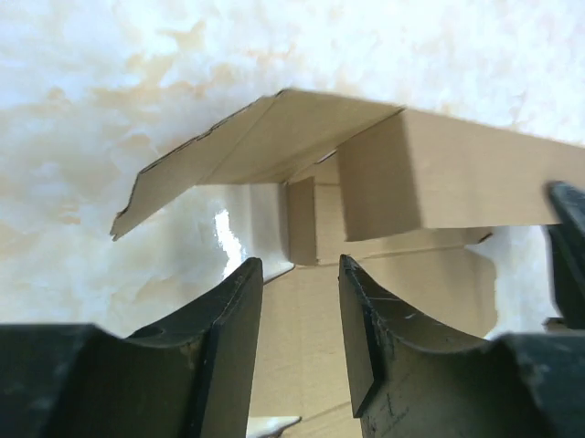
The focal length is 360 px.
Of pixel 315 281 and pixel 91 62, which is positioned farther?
pixel 315 281

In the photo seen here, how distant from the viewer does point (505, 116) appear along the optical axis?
350 mm

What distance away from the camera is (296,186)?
0.210 metres

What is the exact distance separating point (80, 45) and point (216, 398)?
16.4cm

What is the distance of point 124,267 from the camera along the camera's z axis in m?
0.163

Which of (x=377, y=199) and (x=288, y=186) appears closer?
(x=377, y=199)

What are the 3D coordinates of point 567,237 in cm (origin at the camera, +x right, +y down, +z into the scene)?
(14.2, 1.0, 18.6)

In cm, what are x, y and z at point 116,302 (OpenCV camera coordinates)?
(-8.2, 3.8, 16.1)

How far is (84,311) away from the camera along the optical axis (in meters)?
0.154

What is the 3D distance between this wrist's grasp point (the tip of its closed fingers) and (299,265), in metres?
0.064

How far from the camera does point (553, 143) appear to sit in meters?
0.202

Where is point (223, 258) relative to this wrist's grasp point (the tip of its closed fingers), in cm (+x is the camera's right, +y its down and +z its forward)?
(-4.0, 0.2, 4.0)

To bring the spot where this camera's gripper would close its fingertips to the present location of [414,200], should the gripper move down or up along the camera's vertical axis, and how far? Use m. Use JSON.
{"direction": "up", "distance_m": 0.026}

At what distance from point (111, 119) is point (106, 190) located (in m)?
0.033

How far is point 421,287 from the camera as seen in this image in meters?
0.272

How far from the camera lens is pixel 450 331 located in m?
0.072

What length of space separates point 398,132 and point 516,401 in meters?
0.119

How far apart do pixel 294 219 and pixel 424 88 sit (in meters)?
0.166

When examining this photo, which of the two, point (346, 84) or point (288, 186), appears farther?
point (346, 84)

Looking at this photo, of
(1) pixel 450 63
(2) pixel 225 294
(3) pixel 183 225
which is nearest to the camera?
(2) pixel 225 294

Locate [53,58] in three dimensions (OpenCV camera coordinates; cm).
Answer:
(-10.5, -6.9, 15.1)

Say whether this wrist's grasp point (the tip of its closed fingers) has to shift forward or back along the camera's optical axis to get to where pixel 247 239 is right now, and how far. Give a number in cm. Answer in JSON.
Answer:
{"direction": "forward", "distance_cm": 4.7}

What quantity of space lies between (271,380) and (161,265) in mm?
90

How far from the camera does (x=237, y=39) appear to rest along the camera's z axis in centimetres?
19.8

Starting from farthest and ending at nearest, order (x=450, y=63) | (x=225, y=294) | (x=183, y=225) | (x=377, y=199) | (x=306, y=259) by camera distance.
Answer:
(x=450, y=63), (x=306, y=259), (x=183, y=225), (x=377, y=199), (x=225, y=294)

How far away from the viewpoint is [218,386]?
72 millimetres

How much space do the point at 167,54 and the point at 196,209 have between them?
79 millimetres
